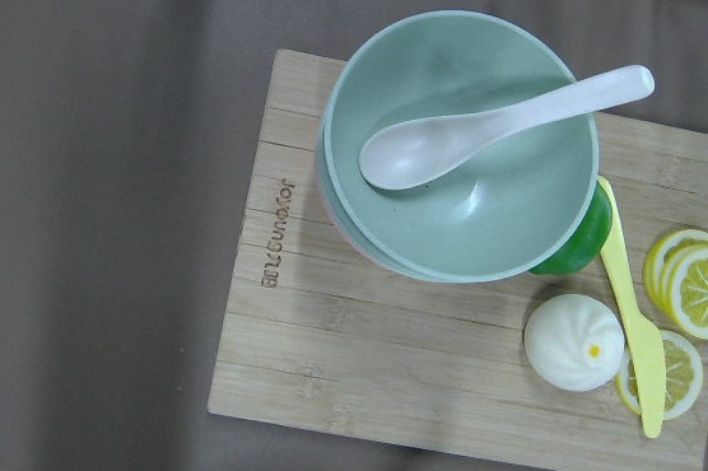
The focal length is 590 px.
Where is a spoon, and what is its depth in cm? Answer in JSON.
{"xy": [409, 153], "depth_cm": 32.6}
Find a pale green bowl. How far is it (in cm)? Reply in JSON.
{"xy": [494, 217], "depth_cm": 32.6}
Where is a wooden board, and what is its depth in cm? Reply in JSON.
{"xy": [349, 348], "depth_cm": 38.1}
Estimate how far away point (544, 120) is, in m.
0.294
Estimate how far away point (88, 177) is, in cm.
38.6
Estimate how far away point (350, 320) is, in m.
0.382
